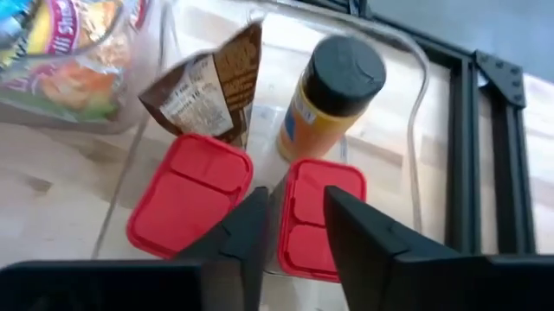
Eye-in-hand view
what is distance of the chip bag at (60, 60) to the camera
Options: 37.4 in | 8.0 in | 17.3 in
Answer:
8.0 in
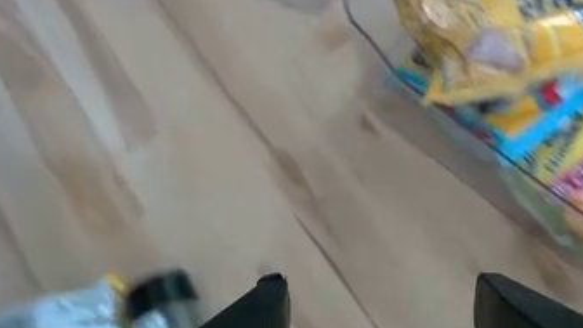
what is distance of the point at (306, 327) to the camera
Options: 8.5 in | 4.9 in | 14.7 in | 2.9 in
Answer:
14.7 in
